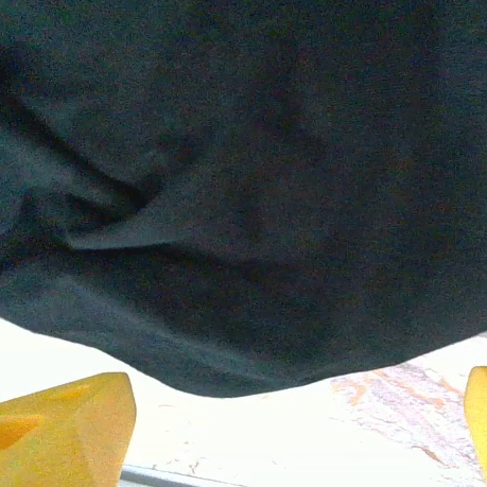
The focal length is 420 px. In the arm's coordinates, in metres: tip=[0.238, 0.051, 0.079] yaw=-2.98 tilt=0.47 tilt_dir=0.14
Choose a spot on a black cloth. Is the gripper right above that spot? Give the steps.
Black cloth: pixel (243, 187)
Spot straight below the gripper: (381, 263)
Gap right in the picture ≈ -0.055 m
Gap up in the picture ≈ 0.021 m
Picture right, in the arm's axes = (cos(yaw), sin(yaw)) = (cos(-2.98), sin(-2.98)) = (-0.987, -0.161)
Picture up, in the arm's axes = (-sin(yaw), cos(yaw)) = (0.161, -0.987)
Move = gap right * picture right + gap up * picture up = -0.055 * (-0.987, -0.161) + 0.021 * (0.161, -0.987) = (0.058, -0.012) m
New position = tip + move = (0.238, 0.051) + (0.058, -0.012) = (0.296, 0.039) m
Distance to move = sqrt(0.058^2 + (-0.012)^2) = 0.059 m
Lined up (within 0.02 m)? 0.059 >= 0.02, so no
